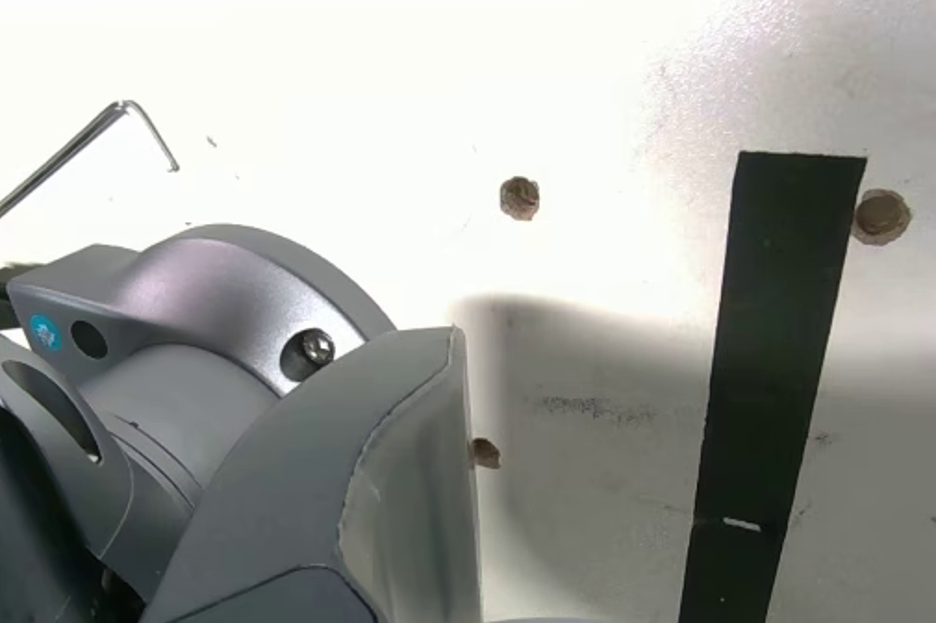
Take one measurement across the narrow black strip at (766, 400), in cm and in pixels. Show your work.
Real size ≈ 1.9 cm
Endpoints: (711, 389), (811, 410)
Size in pixels = sqrt((811 - 711)^2 + (410 - 389)^2) = 102 px
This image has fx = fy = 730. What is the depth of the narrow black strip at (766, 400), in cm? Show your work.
Distance = focal length * real size / size in pixels = 730 * 1.9 / 102 = 13.6 cm
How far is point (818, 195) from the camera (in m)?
0.122
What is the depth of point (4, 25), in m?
0.177
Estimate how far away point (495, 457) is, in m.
0.183
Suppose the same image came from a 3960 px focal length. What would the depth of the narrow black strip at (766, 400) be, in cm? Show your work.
Distance = focal length * real size / size in pixels = 3960 * 1.9 / 102 = 73.8 cm
